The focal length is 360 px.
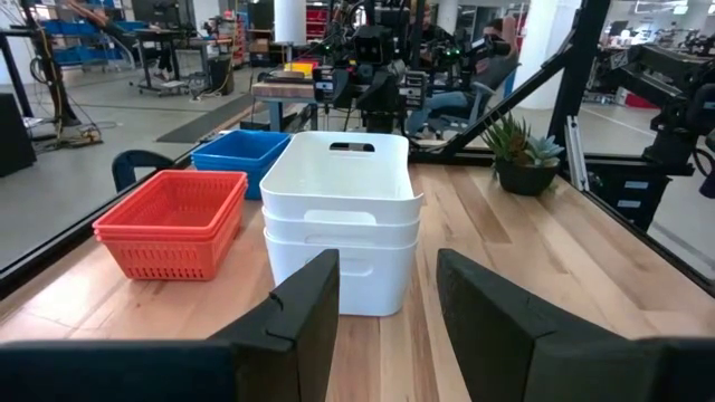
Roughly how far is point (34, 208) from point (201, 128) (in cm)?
184.7

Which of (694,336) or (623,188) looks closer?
(694,336)

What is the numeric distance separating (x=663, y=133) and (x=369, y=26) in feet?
2.093

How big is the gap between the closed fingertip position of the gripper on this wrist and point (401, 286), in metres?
0.229

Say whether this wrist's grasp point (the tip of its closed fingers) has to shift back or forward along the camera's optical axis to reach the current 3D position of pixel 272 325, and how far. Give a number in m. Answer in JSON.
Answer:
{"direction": "back", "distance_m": 0.047}

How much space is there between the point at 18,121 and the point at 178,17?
186.8cm

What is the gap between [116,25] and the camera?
402.2 centimetres

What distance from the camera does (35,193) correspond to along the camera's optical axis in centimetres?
248.8

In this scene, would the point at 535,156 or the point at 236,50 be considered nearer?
the point at 535,156

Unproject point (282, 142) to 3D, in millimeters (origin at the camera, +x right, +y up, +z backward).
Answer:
(-133, 105, -615)

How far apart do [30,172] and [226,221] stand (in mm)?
3447

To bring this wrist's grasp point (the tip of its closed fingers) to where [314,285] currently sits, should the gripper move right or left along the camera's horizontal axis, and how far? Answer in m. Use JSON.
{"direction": "left", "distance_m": 0.020}

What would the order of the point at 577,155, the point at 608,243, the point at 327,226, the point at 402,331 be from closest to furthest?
the point at 327,226 → the point at 402,331 → the point at 608,243 → the point at 577,155

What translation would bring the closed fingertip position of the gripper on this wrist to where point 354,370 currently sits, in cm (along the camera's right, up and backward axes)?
(-1.5, -11.5, -18.2)

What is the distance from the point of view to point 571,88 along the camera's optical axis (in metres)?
0.690

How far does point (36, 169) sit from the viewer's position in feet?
9.493

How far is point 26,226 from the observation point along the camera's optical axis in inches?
82.16

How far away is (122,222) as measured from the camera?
38.2cm

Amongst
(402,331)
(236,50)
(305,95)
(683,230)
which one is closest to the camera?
(402,331)

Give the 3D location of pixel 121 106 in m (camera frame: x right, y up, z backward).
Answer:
(-3.051, 1.248, -4.569)

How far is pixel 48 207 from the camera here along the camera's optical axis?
90.70 inches

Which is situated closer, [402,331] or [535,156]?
[402,331]

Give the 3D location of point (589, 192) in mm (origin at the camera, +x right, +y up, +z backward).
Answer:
(413, 21, -648)

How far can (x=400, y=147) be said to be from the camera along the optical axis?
1.456 feet

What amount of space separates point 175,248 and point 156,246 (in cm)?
1.8

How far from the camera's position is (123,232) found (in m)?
0.342

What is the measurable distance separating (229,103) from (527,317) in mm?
5448
